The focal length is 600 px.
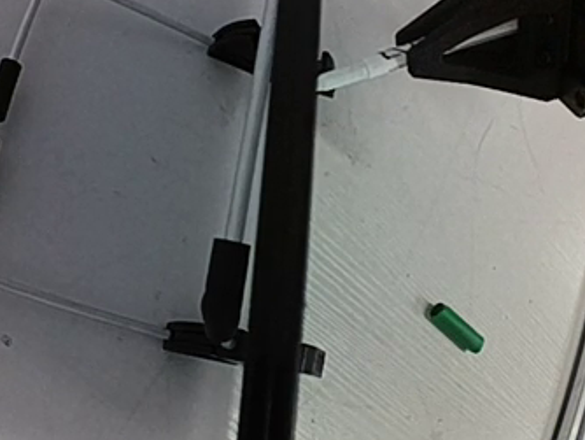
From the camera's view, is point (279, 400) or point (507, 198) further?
point (507, 198)

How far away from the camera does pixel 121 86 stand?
278mm

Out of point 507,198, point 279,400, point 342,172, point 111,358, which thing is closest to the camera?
point 279,400

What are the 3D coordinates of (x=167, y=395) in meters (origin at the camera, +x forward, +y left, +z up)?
(0.254, 0.055, -0.078)

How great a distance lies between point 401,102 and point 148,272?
21.0cm

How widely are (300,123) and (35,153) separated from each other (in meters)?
0.21

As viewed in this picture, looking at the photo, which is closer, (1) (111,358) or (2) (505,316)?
(1) (111,358)

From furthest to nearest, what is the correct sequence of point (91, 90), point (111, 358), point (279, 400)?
point (91, 90)
point (111, 358)
point (279, 400)

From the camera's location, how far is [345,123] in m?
0.35

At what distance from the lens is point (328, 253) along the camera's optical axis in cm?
32.0

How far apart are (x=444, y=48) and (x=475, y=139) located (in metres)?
0.18

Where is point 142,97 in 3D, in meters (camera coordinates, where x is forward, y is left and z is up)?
(0.283, 0.074, 0.060)

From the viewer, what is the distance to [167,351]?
257 mm

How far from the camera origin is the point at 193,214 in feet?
0.93

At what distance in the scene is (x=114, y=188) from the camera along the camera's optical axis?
0.26 m

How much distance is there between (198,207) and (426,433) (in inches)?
7.27

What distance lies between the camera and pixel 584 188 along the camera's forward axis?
19.49 inches

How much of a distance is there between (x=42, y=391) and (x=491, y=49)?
0.25 metres

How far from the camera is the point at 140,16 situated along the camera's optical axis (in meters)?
0.29

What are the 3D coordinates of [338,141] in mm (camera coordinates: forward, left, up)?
(346, -27, 46)

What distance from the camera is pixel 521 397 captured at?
0.38 meters

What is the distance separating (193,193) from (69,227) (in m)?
0.07
